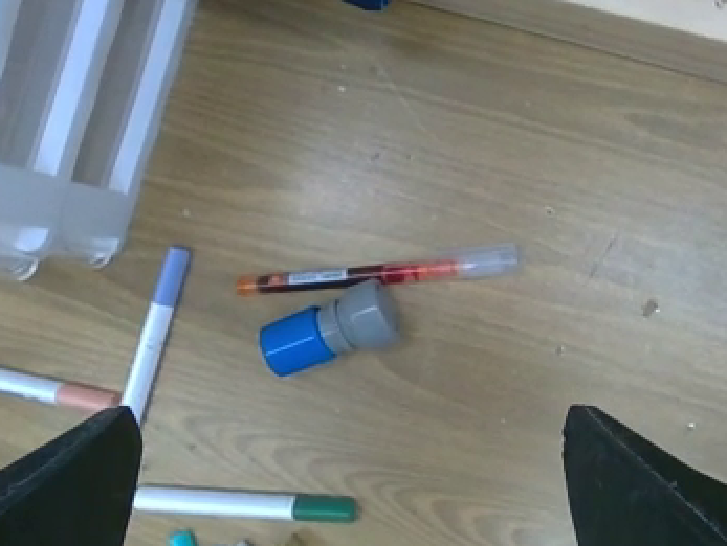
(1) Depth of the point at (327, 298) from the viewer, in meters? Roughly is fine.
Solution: roughly 0.42 meters
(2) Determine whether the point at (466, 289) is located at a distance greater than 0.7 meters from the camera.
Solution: no
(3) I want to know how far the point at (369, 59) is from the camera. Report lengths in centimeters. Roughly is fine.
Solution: roughly 42 centimeters
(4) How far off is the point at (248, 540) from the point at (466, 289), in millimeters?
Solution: roughly 173 millimeters
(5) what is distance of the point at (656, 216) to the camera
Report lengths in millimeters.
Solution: roughly 390 millimeters
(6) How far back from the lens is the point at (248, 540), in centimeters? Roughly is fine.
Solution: roughly 42 centimeters
